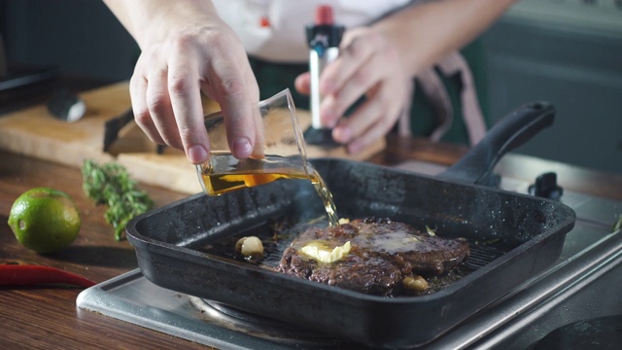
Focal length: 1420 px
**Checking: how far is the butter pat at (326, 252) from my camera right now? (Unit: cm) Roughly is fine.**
I'd estimate 115 cm.

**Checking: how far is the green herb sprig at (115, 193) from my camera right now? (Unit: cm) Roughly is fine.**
I'd estimate 141 cm.

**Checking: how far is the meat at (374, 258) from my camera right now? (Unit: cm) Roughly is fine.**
I'd estimate 114 cm.

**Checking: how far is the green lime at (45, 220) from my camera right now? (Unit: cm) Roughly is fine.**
I'd estimate 128 cm.

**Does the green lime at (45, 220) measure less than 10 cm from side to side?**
Yep.

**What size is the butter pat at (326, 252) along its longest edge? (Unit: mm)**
It comes to about 39 mm.

